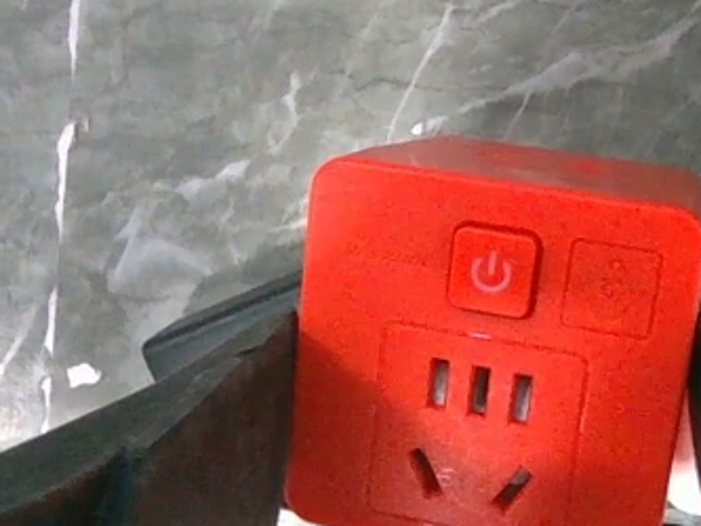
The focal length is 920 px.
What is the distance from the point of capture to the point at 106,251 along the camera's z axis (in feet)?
0.788

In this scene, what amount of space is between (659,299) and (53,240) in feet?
0.544

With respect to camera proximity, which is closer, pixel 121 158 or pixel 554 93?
pixel 554 93

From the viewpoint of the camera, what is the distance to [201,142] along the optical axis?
23.0 cm

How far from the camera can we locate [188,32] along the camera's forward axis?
0.740ft

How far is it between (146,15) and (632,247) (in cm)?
14.7

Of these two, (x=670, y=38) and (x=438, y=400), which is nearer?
(x=438, y=400)

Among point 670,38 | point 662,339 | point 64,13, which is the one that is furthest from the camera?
point 64,13

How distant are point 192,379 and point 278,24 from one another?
124mm

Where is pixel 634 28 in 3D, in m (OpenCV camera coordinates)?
(0.066, -0.055, 0.204)

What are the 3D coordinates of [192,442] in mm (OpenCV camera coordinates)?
(-17, 20, 107)

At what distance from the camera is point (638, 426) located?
127 mm

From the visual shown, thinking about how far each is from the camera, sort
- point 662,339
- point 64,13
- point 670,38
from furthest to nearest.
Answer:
point 64,13
point 670,38
point 662,339

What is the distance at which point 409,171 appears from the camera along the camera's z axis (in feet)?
0.430

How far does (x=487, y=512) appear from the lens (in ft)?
0.445

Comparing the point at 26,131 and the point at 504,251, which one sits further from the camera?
the point at 26,131

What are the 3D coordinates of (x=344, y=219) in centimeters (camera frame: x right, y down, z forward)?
(0.0, -0.6, 13.5)

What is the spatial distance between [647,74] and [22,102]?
15.0cm

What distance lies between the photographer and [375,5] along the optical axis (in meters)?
0.215

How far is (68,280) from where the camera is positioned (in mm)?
244

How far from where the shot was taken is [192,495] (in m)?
0.108

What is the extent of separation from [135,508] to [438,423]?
0.176 feet
